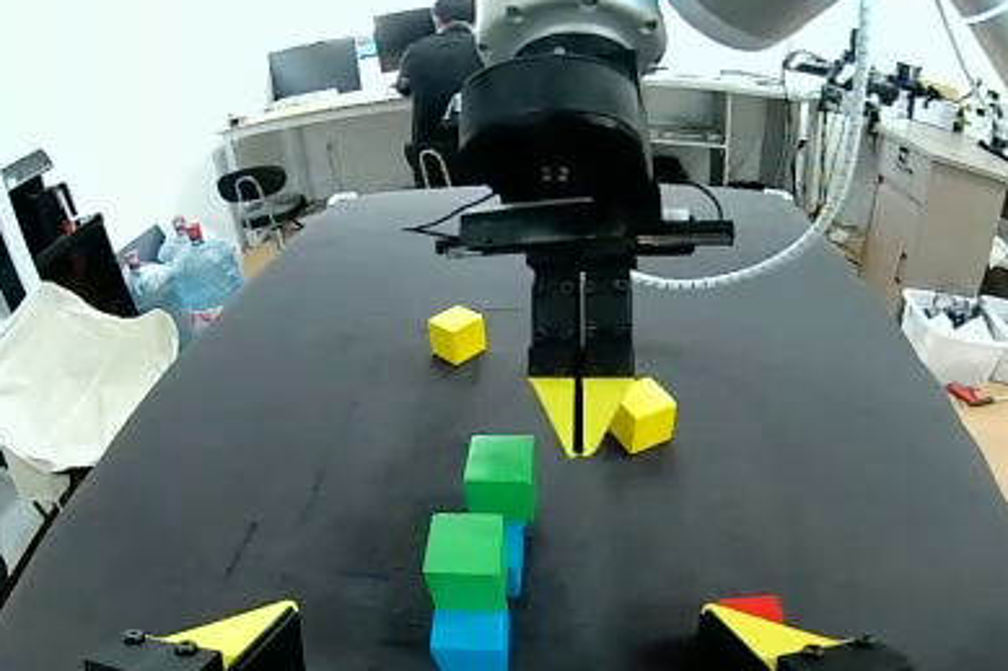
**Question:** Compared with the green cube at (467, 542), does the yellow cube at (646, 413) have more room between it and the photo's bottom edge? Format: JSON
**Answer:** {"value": "yes"}

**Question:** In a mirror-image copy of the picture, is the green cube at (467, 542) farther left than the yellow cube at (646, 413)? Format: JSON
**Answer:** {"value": "no"}

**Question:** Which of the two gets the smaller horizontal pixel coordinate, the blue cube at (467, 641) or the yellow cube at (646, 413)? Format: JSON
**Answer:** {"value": "the blue cube"}

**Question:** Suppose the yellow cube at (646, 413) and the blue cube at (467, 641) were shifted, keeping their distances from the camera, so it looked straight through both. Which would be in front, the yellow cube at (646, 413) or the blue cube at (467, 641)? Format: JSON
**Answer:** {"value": "the blue cube"}

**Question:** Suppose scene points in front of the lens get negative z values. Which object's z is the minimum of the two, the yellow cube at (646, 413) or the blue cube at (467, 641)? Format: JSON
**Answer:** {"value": "the yellow cube"}

